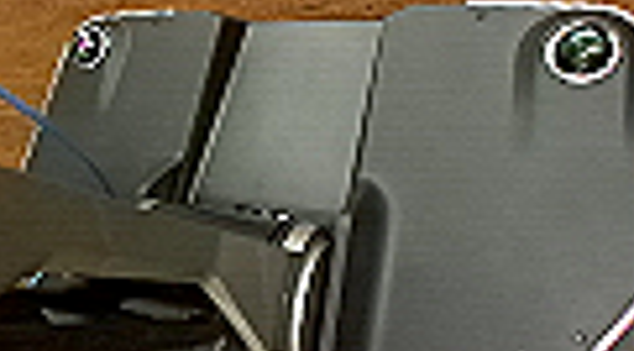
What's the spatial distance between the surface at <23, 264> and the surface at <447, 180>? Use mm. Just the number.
324

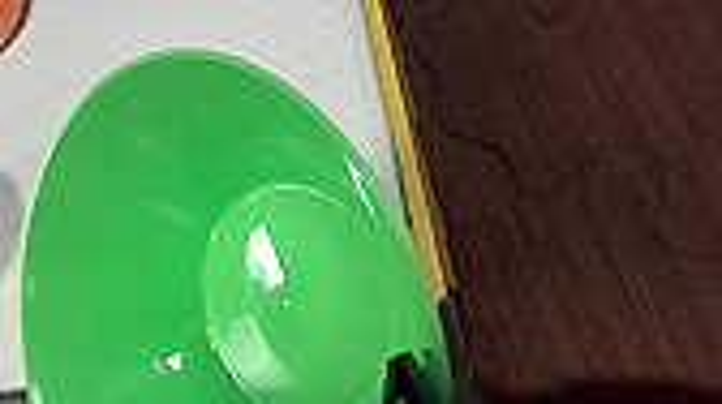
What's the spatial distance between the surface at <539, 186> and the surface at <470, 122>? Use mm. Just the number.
239

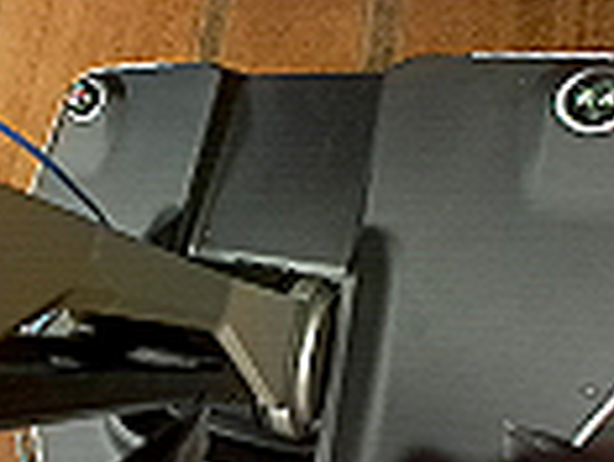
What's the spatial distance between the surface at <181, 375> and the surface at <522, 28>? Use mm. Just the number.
670

